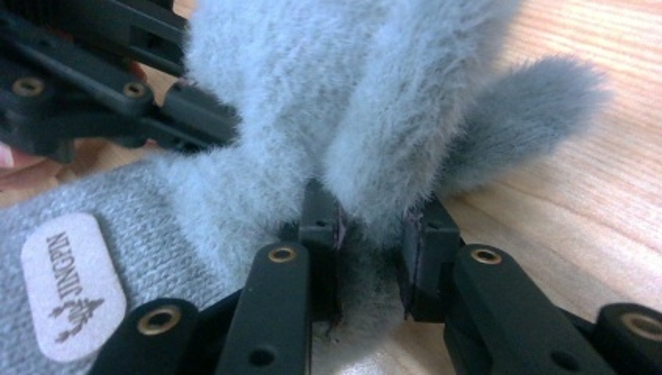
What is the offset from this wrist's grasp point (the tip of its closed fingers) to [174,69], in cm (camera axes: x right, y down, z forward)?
(-6.9, -5.2, 1.8)

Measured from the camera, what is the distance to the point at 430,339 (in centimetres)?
10.3

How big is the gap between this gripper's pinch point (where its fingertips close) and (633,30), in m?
0.110

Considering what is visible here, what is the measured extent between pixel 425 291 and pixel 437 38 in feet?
0.178

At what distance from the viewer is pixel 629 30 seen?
114 millimetres

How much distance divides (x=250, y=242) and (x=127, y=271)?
0.114ft

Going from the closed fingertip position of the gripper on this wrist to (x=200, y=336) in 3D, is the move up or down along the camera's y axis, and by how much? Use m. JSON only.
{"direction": "down", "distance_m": 0.018}

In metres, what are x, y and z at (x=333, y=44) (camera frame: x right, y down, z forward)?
(0.001, -0.034, 0.081)

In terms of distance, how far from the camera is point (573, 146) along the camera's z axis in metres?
0.108

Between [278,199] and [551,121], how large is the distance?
73 millimetres

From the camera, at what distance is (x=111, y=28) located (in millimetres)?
121

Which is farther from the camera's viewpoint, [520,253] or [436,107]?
[520,253]

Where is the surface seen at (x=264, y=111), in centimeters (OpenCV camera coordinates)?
(-1.7, -1.9, 8.7)

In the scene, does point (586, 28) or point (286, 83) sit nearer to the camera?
point (286, 83)

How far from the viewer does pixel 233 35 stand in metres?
0.087

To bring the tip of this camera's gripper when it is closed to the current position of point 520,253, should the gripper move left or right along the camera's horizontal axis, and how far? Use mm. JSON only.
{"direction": "right", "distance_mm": 50}

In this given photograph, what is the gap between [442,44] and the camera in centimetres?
7.1

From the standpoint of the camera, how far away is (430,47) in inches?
2.80

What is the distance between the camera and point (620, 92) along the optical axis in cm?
10.9

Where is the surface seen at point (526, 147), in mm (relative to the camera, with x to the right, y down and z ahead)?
(50, -10, 85)

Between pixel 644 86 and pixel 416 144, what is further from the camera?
pixel 644 86

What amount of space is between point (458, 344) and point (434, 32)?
0.207 ft

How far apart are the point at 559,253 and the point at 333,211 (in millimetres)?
72

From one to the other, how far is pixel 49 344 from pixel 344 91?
94 millimetres

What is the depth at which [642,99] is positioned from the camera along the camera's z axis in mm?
106
